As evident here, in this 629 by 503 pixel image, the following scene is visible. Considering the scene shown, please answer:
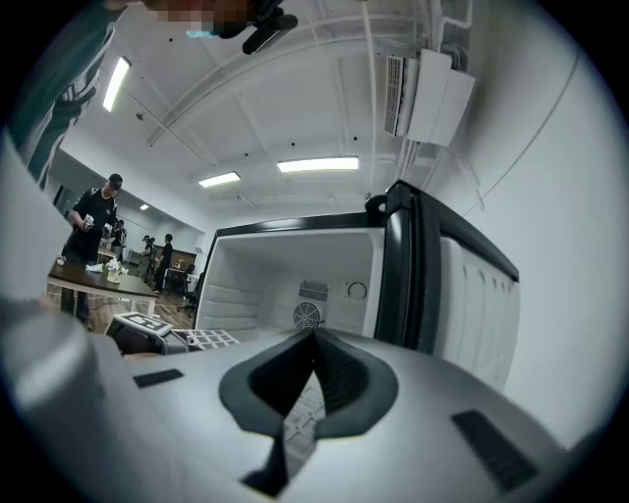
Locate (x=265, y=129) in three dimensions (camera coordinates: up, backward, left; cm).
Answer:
(209.3, -201.0, 84.1)

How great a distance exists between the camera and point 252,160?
2682 mm

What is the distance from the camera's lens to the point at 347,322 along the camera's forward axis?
33.1 cm

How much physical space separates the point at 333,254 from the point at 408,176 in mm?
2748

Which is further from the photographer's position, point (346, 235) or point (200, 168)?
point (200, 168)

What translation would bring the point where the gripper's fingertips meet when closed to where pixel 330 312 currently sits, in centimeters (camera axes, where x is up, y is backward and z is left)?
(-9.8, -25.3, -4.5)

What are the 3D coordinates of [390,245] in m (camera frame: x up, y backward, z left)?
(0.007, -0.114, -0.061)

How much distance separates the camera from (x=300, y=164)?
6.562 ft

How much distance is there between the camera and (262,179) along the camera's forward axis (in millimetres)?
3112

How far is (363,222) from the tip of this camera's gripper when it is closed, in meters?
0.13

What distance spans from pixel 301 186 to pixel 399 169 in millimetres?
2012

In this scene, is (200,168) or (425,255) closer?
(425,255)

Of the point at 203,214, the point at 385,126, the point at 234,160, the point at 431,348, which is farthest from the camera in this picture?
the point at 203,214

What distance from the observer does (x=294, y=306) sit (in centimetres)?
41.3

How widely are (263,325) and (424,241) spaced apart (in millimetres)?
482

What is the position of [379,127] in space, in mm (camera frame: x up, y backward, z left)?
(1795, -1645, -910)

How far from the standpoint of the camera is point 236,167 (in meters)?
2.88

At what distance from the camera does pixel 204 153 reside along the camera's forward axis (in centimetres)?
249.3

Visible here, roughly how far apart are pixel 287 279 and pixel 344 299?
189 mm

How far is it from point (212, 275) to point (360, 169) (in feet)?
9.44

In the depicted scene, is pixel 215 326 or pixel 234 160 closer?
pixel 215 326

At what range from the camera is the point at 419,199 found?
0.338 feet

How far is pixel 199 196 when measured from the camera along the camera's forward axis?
354.0 centimetres

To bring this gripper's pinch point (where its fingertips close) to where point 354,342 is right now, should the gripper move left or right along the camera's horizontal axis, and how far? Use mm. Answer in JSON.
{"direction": "right", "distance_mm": 30}

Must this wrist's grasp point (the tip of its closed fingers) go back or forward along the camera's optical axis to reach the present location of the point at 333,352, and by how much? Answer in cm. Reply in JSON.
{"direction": "back", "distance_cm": 2.8}

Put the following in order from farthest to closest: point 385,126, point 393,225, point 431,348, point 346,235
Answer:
point 385,126
point 346,235
point 393,225
point 431,348

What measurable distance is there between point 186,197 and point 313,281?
4817 millimetres
